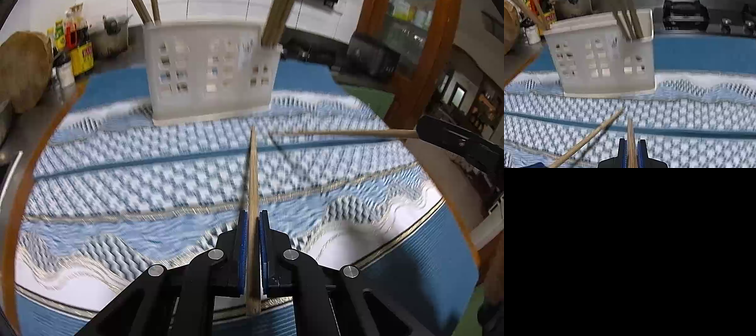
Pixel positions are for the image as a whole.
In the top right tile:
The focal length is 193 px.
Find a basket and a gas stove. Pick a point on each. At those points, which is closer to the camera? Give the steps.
Basket: at (602, 59), depth ≈ 32.3 cm
Gas stove: at (724, 21), depth ≈ 66.0 cm
Depths: 32.3 < 66.0
Closer: basket
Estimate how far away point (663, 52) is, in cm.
47.2
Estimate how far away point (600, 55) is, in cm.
31.9
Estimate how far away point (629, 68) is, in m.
0.33
